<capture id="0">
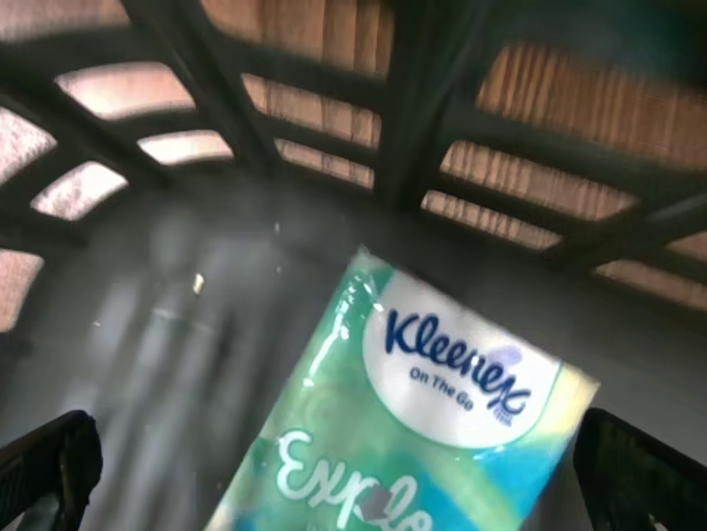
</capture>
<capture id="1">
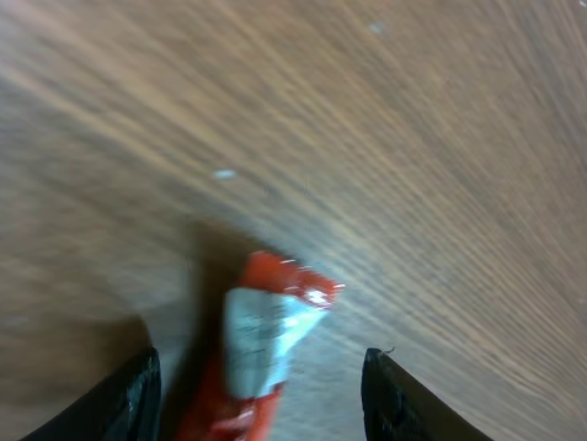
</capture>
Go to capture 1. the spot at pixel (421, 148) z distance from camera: 13.5 centimetres
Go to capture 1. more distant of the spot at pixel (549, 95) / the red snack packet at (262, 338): The spot at pixel (549, 95)
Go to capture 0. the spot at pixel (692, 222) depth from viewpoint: 6.6 centimetres
